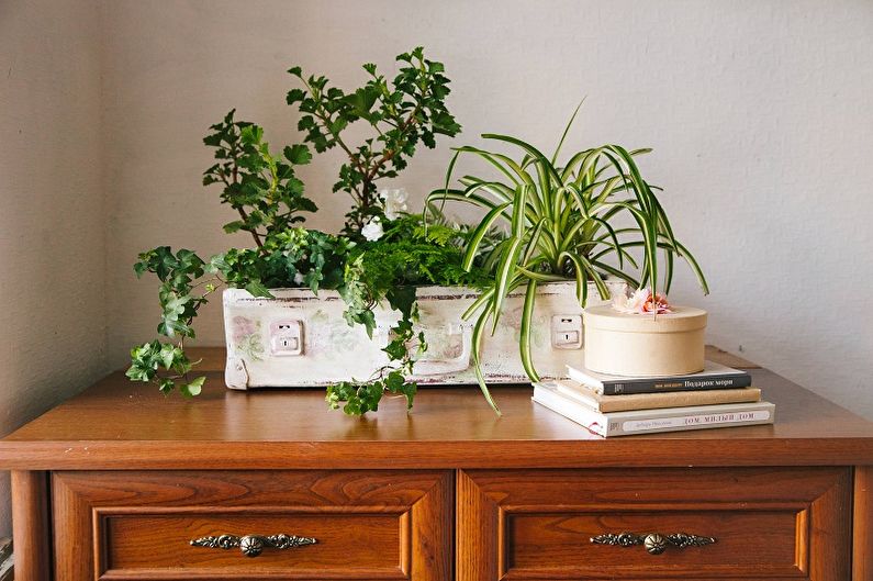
The drawer at 253,524 and the distressed white suitcase planter at 348,352: which one is nearer to the camera? -> The drawer.
I'm trying to figure out if point 483,3 or the cream round hat box at 644,342 is closer to the camera. Which? -> The cream round hat box at 644,342.
Is it more than 1.1 m from the camera to the white book at 653,415? -> Yes.
Please tell me the depth of the spider plant at 561,228 as seen from the camera. Report lengths in metres. No need to be exact. -> 1.7 m.
Say whether point 410,300 is located less than 2 m from the camera that shot this. -> Yes.
Which is nearest the camera out of point 256,304 and point 828,10? -> Point 256,304.
